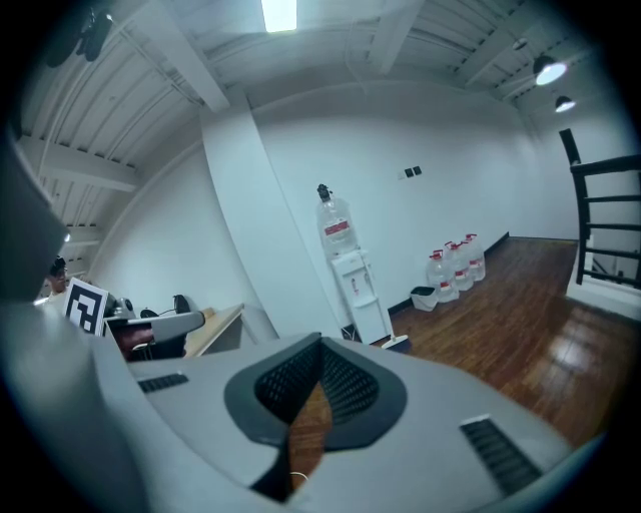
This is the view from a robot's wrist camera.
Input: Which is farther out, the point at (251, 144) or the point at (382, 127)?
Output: the point at (382, 127)
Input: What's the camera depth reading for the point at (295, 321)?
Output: 1.22 metres
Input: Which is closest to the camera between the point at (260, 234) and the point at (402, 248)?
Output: the point at (260, 234)
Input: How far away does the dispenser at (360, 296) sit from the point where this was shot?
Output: 1.19 metres
